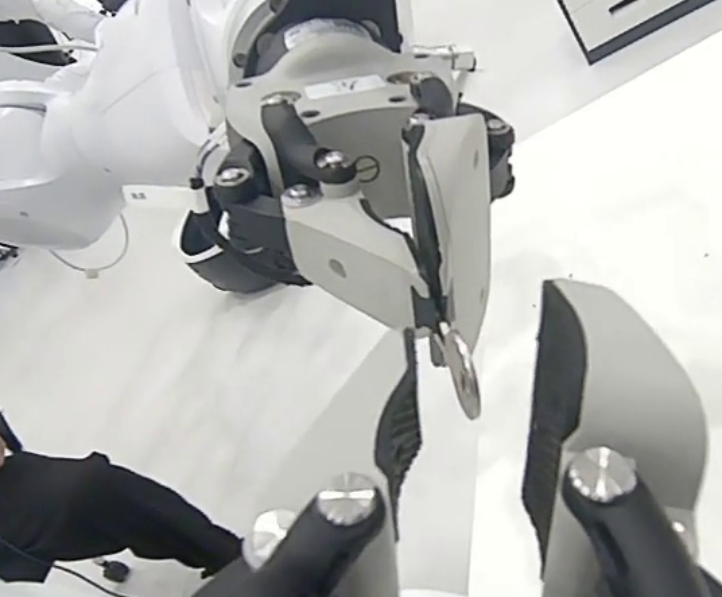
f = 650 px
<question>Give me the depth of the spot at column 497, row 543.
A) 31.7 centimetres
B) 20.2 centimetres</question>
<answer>A</answer>
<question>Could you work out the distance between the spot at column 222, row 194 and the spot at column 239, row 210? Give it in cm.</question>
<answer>0.6 centimetres</answer>
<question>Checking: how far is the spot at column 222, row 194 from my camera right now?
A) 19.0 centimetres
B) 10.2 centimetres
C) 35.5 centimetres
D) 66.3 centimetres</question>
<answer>A</answer>
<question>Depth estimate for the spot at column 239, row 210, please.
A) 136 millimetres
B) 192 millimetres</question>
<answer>B</answer>
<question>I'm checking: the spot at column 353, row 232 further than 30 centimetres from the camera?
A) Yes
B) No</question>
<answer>B</answer>
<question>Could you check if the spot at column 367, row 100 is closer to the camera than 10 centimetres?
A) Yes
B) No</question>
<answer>B</answer>
